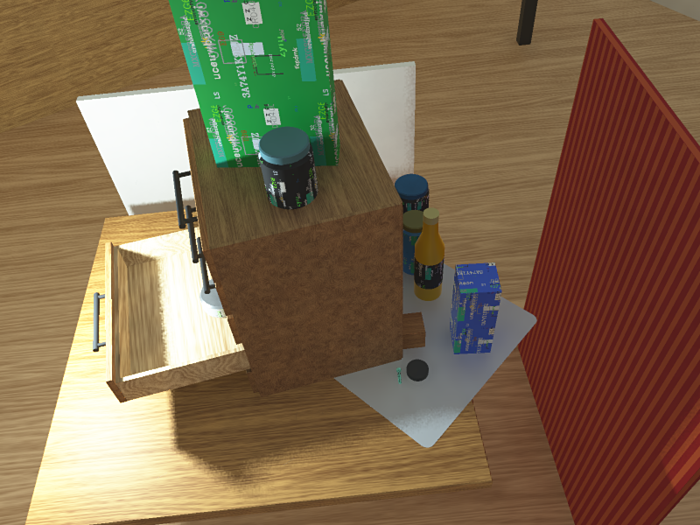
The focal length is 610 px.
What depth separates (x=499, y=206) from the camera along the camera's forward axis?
2610mm

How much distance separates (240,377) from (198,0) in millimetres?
709

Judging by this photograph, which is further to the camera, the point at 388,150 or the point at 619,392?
the point at 388,150

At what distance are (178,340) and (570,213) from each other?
97.6 centimetres

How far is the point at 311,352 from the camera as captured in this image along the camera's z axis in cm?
111.5

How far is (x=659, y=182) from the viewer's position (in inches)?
42.66

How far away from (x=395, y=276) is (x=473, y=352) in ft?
0.976

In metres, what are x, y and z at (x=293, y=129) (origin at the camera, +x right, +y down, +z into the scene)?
(-0.081, -0.191, 0.875)

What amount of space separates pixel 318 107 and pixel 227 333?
0.495m

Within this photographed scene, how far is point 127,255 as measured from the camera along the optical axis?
50.49 inches

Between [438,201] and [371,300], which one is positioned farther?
[438,201]

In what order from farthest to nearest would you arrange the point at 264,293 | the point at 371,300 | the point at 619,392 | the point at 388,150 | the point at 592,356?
the point at 388,150
the point at 592,356
the point at 619,392
the point at 371,300
the point at 264,293

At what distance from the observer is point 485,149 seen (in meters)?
2.868

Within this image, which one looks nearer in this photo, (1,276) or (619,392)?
(619,392)

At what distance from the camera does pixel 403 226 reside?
1.258 m

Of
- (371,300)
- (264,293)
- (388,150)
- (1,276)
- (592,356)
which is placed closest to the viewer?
(264,293)

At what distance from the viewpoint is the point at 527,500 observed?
5.870 ft

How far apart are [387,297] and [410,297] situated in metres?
0.271

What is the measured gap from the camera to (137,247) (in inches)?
50.18

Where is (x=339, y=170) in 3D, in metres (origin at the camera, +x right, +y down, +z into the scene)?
(-0.016, -0.145, 0.964)

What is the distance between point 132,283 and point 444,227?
1.538 metres

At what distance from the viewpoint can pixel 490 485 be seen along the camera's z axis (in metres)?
1.056

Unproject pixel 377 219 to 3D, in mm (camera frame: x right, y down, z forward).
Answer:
(41, -64, 912)
